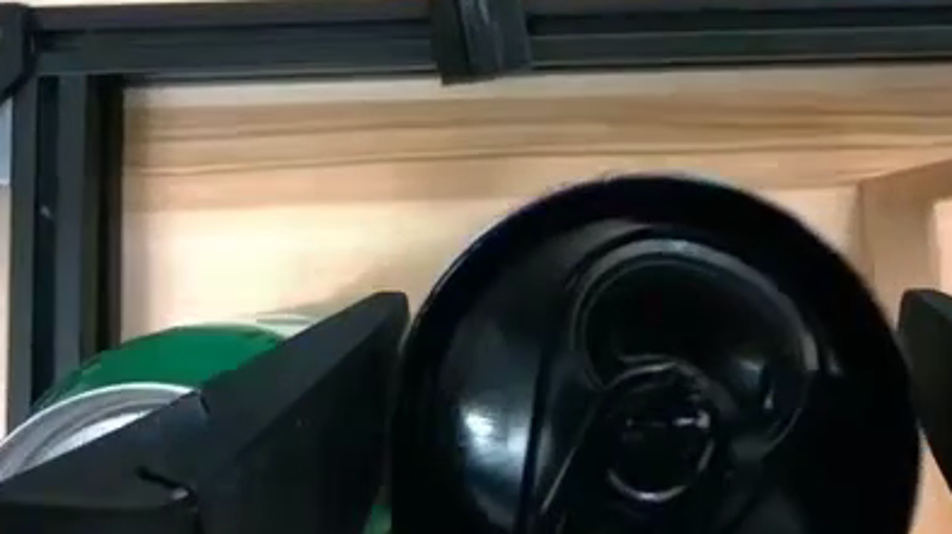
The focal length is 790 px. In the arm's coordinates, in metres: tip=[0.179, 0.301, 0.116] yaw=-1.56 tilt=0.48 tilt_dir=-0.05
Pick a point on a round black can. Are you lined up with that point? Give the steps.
Round black can: at (653, 404)
Where the gripper would land: (662, 328)
Error right in the picture ~ -0.003 m
Error up in the picture ~ -0.009 m
Picture right, in the arm's axes = (cos(yaw), sin(yaw)) = (cos(-1.56), sin(-1.56)) = (0.011, -1.000)
Picture up, in the arm's axes = (-sin(yaw), cos(yaw)) = (1.000, 0.011)
Move = error right * picture right + error up * picture up = -0.003 * (0.011, -1.000) + (-0.009) * (1.000, 0.011) = (-0.009, 0.003) m
New position = tip + move = (0.179, 0.301) + (-0.009, 0.003) = (0.170, 0.304) m
Distance to move = sqrt((-0.009)**2 + 0.003**2) = 0.009 m
Lined up (within 0.02 m)? 0.009 < 0.02, so yes
